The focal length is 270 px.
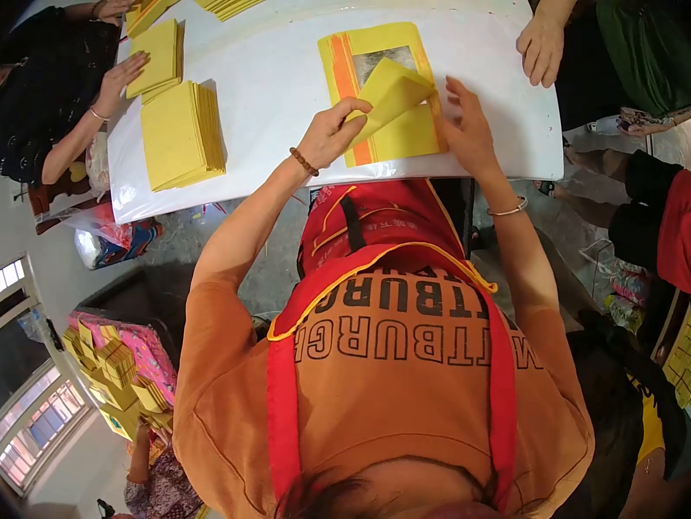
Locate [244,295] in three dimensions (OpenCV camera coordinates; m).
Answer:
(-0.656, 0.229, 1.628)

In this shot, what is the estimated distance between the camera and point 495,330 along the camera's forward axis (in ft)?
0.577

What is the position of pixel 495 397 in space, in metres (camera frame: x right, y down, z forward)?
(0.102, 0.093, 0.141)

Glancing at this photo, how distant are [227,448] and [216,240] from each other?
0.245 metres

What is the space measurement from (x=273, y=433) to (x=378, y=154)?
14.39 inches

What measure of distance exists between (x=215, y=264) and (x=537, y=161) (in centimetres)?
50.7

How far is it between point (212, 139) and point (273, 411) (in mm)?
410

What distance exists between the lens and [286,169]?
32.2 centimetres

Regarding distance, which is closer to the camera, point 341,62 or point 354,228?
point 341,62

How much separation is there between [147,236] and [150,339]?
0.996m

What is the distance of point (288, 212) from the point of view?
1349 mm

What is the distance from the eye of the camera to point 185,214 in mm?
1537

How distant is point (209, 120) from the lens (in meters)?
0.359

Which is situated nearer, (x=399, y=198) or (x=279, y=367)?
(x=279, y=367)

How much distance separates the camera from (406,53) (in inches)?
12.10

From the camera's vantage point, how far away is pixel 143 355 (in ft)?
2.656

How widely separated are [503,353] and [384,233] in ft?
0.913

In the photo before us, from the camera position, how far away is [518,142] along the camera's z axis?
0.327 m

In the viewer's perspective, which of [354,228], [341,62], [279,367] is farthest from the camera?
[354,228]

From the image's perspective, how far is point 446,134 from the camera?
11.89 inches

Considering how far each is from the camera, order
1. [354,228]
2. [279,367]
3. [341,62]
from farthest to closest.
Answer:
[354,228] > [341,62] > [279,367]

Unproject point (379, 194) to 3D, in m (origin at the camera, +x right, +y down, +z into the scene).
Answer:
(0.065, -0.124, 0.499)

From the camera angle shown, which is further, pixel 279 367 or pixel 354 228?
pixel 354 228
